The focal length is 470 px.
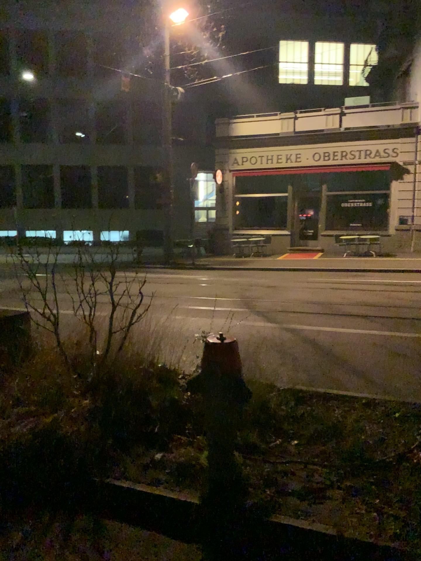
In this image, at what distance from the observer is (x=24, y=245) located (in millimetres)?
3275

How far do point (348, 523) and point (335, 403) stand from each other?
1.15 metres

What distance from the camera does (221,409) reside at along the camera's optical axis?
7.86ft

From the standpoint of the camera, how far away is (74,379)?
3438 mm

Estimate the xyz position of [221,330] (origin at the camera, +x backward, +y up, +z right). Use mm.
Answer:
(-3537, -428, 90)

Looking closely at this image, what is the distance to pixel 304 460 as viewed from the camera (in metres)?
2.63

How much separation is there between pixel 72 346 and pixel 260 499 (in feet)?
6.84

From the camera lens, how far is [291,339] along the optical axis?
3.52 metres

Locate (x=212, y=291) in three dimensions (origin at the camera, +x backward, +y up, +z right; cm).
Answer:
(-359, -13, 2)

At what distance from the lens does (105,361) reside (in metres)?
3.54

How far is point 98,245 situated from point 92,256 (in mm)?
131

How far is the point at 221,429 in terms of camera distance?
244cm

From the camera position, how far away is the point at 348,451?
2.69 meters

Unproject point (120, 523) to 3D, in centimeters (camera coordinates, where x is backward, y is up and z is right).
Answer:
(-233, -124, -44)

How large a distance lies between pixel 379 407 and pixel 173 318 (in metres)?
1.62

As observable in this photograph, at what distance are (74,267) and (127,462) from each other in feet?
5.03

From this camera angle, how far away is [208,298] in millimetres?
3617
